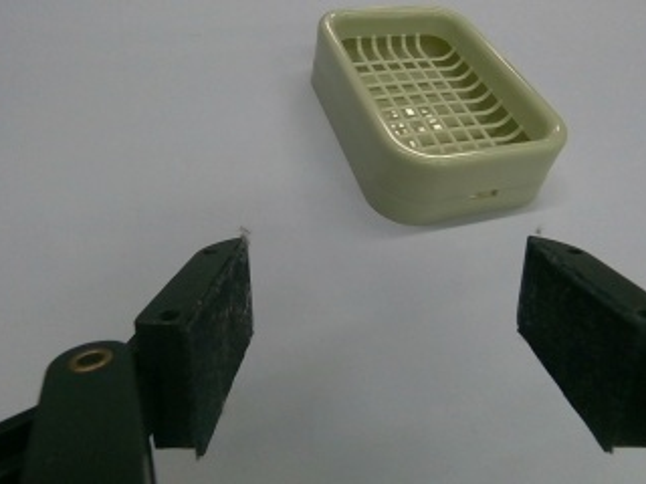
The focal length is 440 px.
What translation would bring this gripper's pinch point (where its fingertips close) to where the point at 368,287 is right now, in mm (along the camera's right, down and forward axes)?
(3, 9, 50)

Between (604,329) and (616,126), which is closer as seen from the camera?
(604,329)

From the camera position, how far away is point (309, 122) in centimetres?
22.0

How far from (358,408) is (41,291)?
11.4 centimetres

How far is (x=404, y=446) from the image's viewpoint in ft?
0.425

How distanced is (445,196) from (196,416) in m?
0.132

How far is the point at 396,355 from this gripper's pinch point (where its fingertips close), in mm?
47

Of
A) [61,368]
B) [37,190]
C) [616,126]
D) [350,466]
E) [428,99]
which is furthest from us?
[616,126]

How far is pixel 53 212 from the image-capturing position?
0.569ft

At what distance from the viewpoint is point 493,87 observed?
0.212 m

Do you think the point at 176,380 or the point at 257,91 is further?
the point at 257,91

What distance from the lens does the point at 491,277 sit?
170 millimetres

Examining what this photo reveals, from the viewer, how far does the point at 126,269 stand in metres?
0.160

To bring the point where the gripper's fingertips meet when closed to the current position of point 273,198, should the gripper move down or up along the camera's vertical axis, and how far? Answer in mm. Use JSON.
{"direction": "up", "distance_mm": 26}

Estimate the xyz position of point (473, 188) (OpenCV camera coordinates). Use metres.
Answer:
(0.061, -0.022, 0.175)

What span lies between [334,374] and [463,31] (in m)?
0.194

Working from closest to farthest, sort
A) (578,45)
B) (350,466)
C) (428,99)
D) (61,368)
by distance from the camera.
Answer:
(61,368) < (350,466) < (428,99) < (578,45)

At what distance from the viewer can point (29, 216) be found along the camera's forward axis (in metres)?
0.171

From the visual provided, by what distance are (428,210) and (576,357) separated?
10.3 cm

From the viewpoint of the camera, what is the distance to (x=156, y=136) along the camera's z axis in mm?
205

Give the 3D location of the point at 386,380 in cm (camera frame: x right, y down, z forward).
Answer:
(2.1, 4.5, 14.2)

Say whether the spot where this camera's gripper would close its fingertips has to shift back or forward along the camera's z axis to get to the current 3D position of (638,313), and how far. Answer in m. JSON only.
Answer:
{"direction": "back", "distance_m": 0.045}

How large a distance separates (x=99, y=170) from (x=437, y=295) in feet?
0.487

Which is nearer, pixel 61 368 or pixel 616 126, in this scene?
pixel 61 368

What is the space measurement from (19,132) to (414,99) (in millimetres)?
183

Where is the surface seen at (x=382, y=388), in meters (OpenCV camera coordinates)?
(0.019, 0.047, 0.140)

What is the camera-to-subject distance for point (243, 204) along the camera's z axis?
7.21 inches
